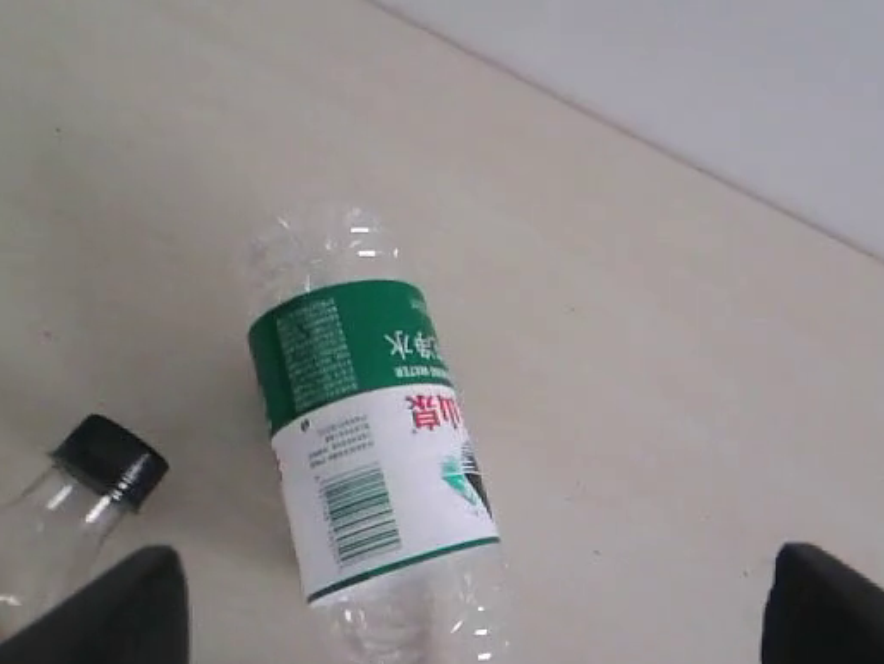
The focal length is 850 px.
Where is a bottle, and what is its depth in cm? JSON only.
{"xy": [382, 485], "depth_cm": 24.3}
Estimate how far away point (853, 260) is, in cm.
38.8
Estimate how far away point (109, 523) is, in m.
0.285
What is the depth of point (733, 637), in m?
0.108
